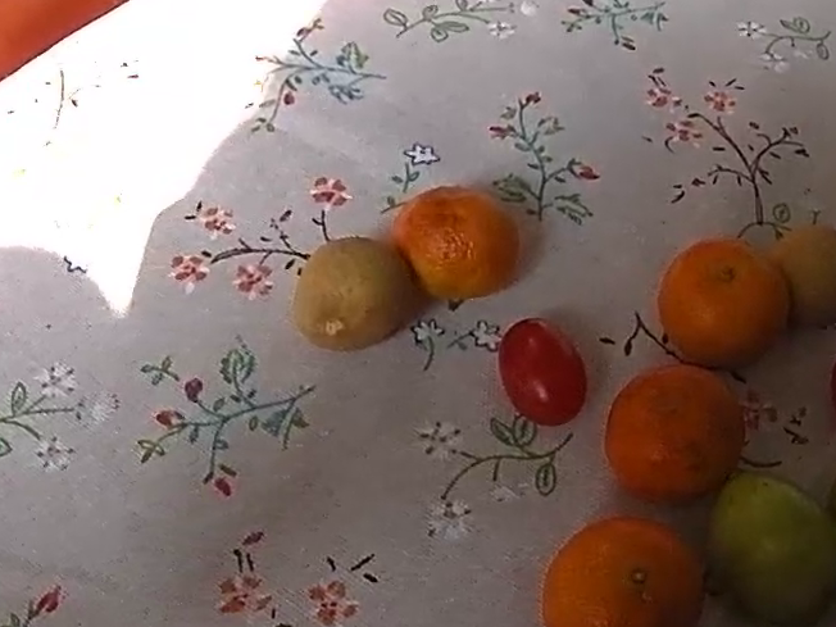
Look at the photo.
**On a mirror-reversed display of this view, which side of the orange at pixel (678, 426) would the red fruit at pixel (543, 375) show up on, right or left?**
Right.

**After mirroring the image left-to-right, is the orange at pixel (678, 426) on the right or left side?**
Left.

